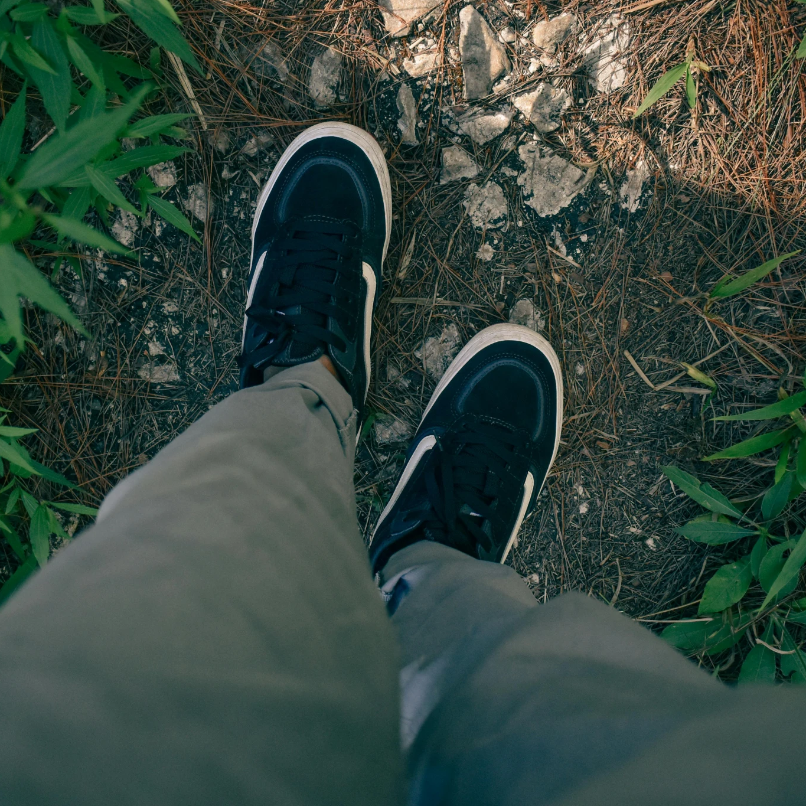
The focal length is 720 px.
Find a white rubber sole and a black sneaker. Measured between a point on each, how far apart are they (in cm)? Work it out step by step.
White rubber sole: pixel (385, 194), depth ≈ 59.0 cm
Black sneaker: pixel (318, 258), depth ≈ 59.9 cm
Difference in the image plane ≈ 7.5 cm
Depth difference = 59.9 − 59.0 = 0.9 cm
Total distance = √(difference in the image plane² + depth difference²) = √(7.5² + 0.9²) = 7.6 cm
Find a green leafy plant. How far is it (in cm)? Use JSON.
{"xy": [770, 519], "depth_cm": 55.8}
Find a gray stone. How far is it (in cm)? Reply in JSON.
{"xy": [479, 54], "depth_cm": 56.5}
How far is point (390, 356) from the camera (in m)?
0.618
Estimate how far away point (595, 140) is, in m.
0.568
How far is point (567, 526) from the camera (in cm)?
60.7
